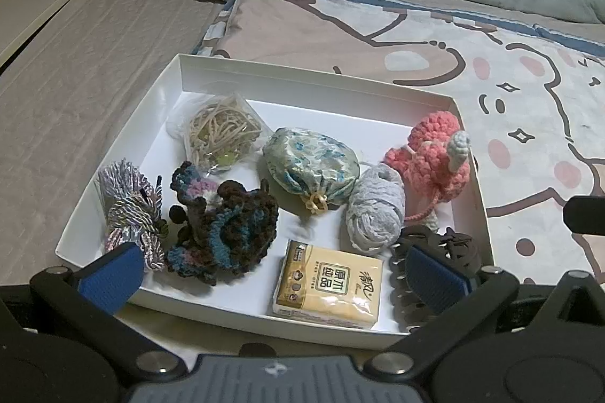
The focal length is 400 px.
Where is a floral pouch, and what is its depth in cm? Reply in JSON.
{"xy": [309, 166], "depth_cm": 34.0}
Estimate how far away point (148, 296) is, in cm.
25.0
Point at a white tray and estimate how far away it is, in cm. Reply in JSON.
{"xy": [307, 81], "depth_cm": 43.0}
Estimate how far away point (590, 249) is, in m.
0.306
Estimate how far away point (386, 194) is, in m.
0.313
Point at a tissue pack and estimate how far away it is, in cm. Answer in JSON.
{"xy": [329, 284], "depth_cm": 27.3}
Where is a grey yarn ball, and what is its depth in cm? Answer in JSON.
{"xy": [375, 214], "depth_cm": 29.9}
